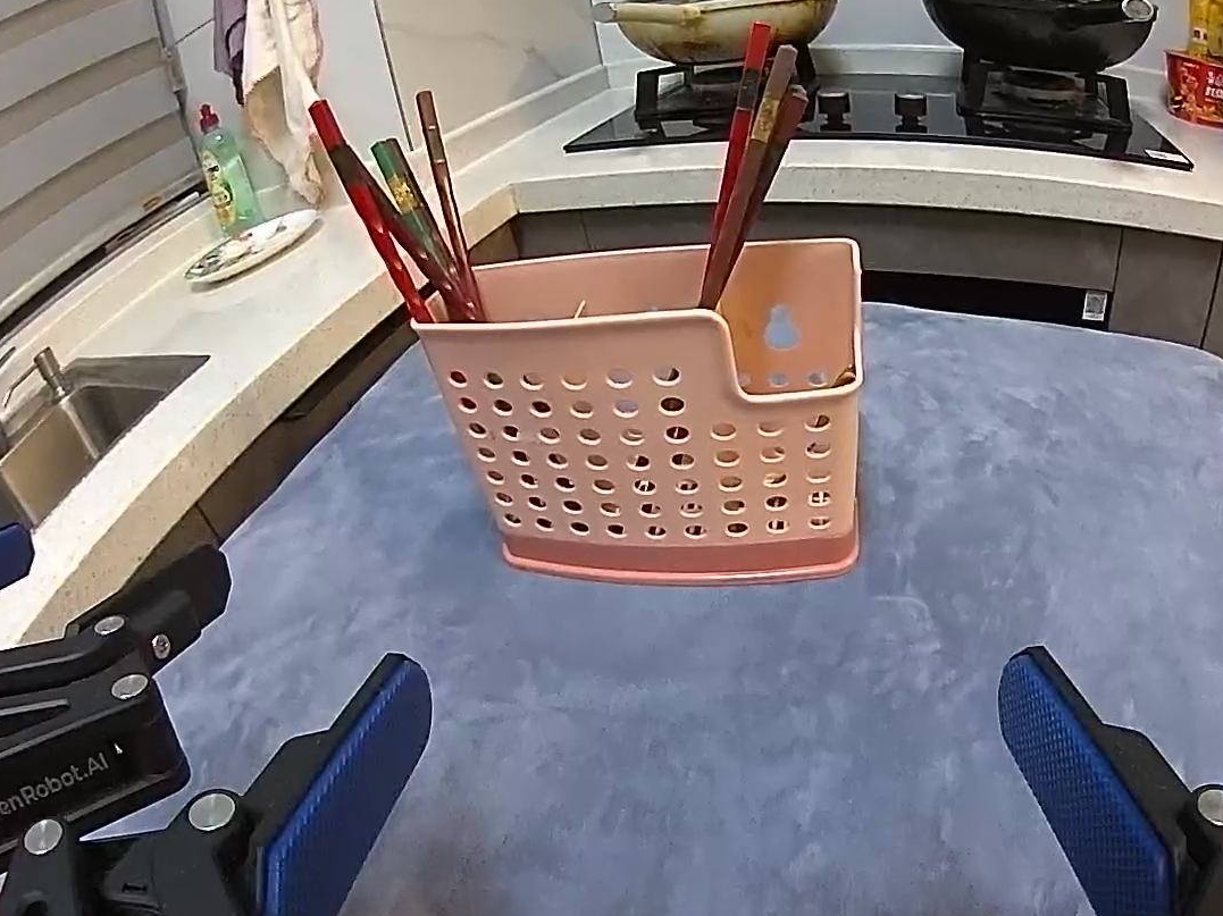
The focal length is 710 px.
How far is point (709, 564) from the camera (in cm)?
33.7
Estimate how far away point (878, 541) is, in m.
0.35
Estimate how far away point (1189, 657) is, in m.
0.26
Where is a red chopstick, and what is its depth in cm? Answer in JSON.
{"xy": [757, 33], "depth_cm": 23.9}
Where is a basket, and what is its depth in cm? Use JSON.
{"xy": [644, 437], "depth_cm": 28.9}
